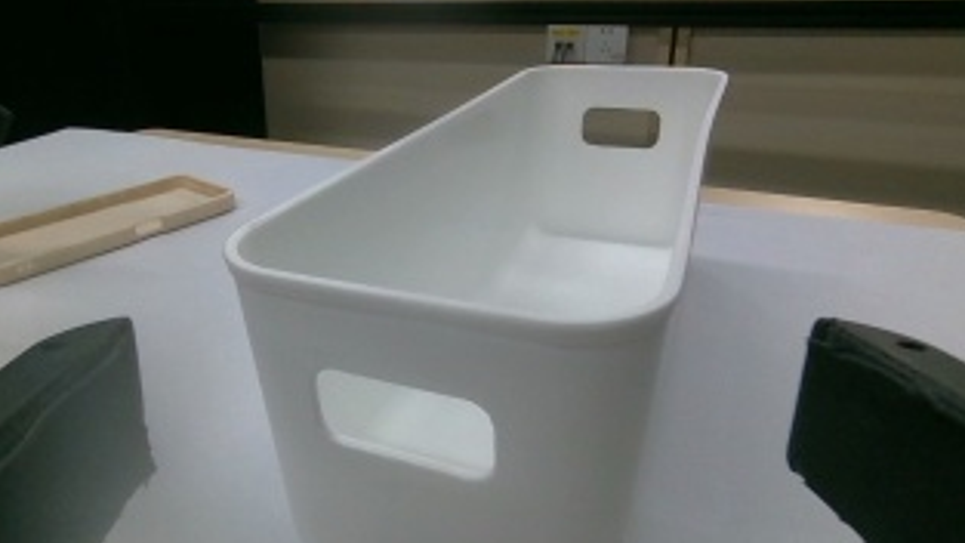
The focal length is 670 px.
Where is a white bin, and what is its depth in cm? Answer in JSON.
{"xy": [460, 282], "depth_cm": 30.0}
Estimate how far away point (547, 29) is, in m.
1.454
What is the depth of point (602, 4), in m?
1.110
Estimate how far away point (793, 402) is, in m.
0.251
